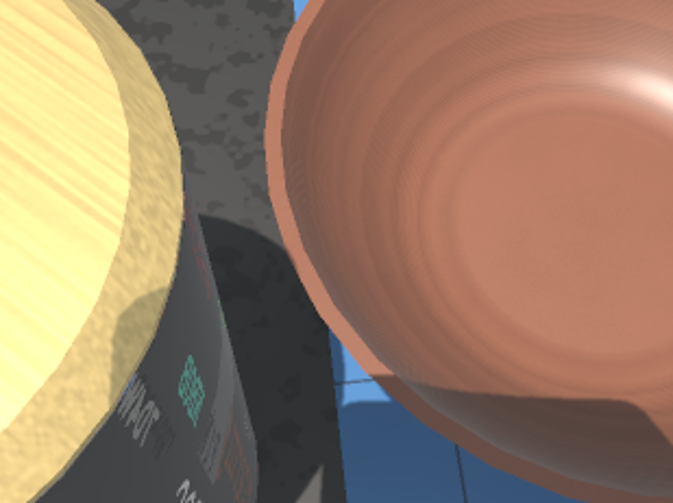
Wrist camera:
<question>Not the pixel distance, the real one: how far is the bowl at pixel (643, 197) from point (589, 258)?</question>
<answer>2 cm</answer>
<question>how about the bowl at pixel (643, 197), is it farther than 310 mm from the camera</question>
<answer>no</answer>
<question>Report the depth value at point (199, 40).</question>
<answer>23 cm</answer>
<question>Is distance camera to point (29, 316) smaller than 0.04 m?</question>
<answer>no</answer>
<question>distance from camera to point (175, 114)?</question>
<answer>22 cm</answer>
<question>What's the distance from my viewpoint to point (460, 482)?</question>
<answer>18 cm</answer>
